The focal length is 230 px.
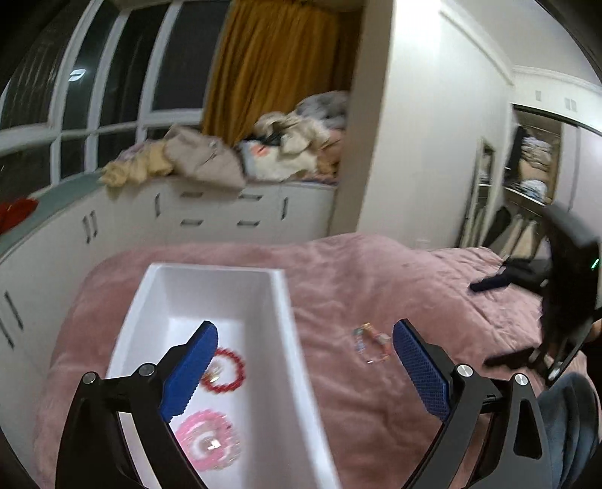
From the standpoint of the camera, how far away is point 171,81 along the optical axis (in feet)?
3.96

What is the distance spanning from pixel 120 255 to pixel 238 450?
0.44 m

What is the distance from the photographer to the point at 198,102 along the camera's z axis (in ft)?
4.55

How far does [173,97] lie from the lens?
4.237 feet

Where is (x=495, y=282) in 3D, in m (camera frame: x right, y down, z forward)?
(0.216, 0.027, 0.193)

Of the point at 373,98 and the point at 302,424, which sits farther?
the point at 373,98

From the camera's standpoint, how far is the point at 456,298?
1.361ft

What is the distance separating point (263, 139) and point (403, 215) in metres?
1.00

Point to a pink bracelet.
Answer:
(209,444)

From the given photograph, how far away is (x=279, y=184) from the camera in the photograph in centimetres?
134.7

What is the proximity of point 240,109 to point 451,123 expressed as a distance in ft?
5.02

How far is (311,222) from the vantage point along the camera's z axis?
155.0 centimetres

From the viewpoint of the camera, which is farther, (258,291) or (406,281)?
(406,281)

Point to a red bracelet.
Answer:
(224, 370)

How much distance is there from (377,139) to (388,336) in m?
1.04

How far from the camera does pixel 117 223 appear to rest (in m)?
1.10

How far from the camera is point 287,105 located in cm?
155.8

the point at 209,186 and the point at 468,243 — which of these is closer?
the point at 209,186

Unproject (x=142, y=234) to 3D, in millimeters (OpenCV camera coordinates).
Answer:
(-1024, -153, 1211)
